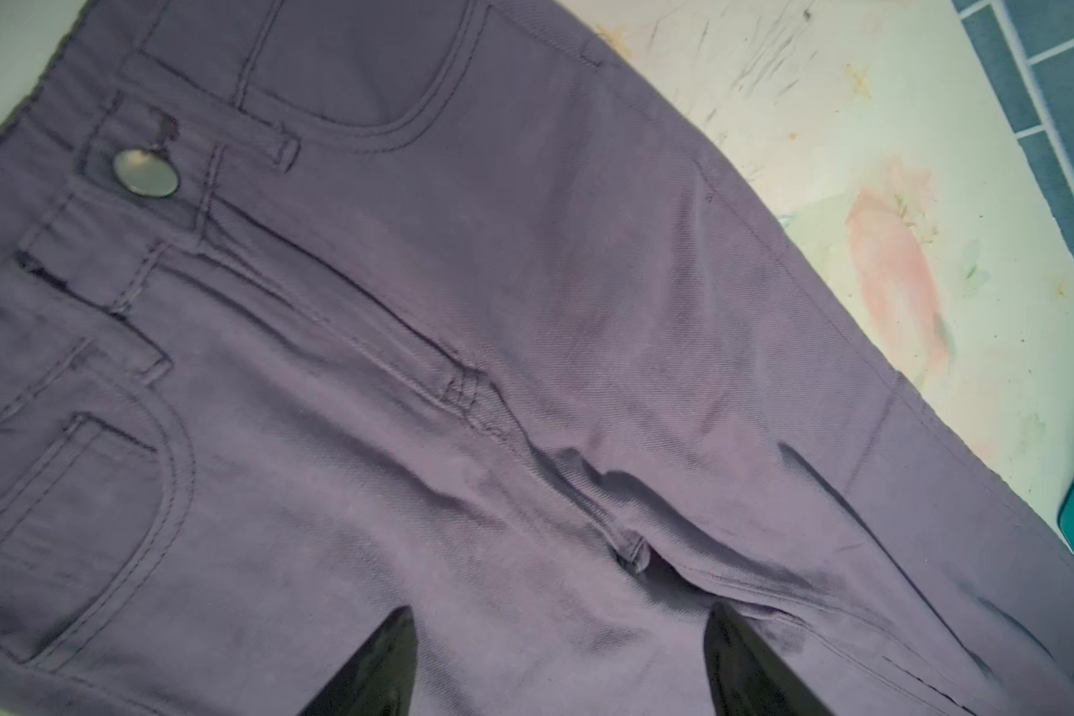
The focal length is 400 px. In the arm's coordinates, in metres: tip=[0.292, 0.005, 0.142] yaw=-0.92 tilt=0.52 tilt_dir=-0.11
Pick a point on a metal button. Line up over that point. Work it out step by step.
Metal button: at (146, 172)
Spot straight below the gripper: (465, 460)
Offset right in the picture ≈ -0.122 m
Offset up in the picture ≈ 0.123 m
Picture right, in the arm's axes = (cos(yaw), sin(yaw)) = (cos(-0.92), sin(-0.92)) = (0.606, -0.796)
Picture up, in the arm's axes = (-sin(yaw), cos(yaw)) = (0.796, 0.606)
Move = offset right × picture right + offset up × picture up = -0.122 × (0.606, -0.796) + 0.123 × (0.796, 0.606) = (0.024, 0.172) m
Goal = tip + move = (0.292, 0.005) + (0.024, 0.172) = (0.316, 0.177) m
Distance to move = √(0.024² + 0.172²) = 0.174 m
Already lined up (within 0.02 m)? 0.174 ≥ 0.02, so no
